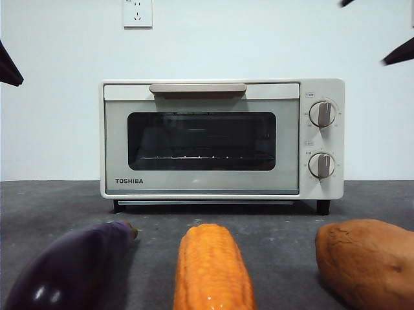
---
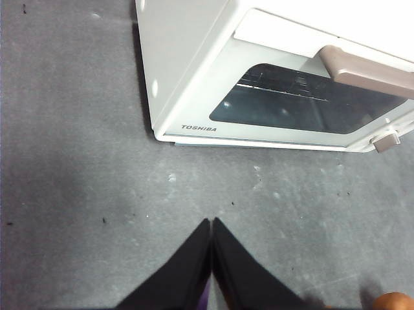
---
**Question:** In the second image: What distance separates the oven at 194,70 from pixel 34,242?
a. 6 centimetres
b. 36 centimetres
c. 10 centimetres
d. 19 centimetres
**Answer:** d.

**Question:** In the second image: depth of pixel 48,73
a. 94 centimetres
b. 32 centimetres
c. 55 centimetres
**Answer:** b.

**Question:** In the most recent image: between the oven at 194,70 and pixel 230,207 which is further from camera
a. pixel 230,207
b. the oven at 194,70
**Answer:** a.

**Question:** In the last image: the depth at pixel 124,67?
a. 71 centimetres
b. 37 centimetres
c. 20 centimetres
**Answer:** b.

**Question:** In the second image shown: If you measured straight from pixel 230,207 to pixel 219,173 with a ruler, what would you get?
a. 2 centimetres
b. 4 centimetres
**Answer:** b.

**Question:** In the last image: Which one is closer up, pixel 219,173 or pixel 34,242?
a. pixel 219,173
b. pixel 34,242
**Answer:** b.

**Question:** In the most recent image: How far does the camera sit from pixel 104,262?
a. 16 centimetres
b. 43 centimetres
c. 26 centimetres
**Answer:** c.

